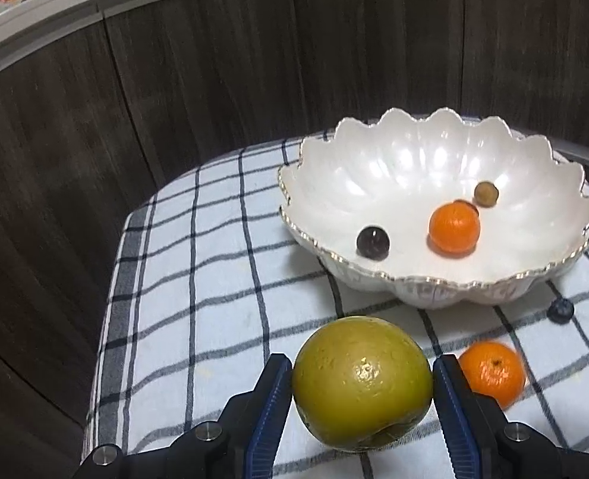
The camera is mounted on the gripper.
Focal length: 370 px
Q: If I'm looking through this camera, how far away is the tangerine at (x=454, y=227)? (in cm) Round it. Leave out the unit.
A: 28
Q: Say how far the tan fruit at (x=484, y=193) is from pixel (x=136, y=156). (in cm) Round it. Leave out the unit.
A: 52
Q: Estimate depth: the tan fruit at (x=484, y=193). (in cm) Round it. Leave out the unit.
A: 33
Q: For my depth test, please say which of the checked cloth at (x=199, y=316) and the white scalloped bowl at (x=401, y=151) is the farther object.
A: white scalloped bowl
